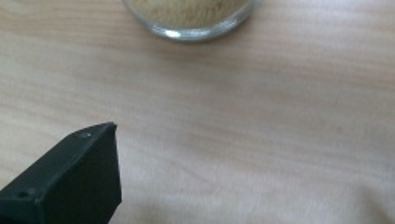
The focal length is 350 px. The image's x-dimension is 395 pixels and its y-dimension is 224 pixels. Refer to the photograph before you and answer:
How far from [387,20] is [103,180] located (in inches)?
5.19

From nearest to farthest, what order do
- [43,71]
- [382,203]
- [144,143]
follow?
[382,203] → [144,143] → [43,71]

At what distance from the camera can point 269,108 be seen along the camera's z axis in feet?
0.41

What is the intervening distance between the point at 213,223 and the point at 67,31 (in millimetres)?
105

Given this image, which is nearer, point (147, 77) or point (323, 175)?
point (323, 175)

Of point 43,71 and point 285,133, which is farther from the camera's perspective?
point 43,71

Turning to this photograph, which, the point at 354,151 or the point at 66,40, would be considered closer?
the point at 354,151

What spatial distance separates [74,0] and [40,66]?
0.128ft

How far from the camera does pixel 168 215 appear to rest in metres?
0.11

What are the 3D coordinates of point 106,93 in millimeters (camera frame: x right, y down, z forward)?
(-34, -7, 137)

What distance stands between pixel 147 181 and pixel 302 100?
2.46 inches

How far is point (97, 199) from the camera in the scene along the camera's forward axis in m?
0.08

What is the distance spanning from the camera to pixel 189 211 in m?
0.11

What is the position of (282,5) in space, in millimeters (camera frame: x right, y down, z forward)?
(38, -48, 153)

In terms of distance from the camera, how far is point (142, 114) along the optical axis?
0.428 feet

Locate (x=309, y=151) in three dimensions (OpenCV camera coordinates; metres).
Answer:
(0.038, 0.013, 0.115)

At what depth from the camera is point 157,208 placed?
0.365 ft

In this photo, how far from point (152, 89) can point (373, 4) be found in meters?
0.10

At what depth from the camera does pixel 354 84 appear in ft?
0.42

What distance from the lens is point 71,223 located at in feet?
0.23

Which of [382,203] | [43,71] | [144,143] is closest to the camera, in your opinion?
[382,203]

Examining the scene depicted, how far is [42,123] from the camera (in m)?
0.13

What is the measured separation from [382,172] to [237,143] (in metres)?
0.05
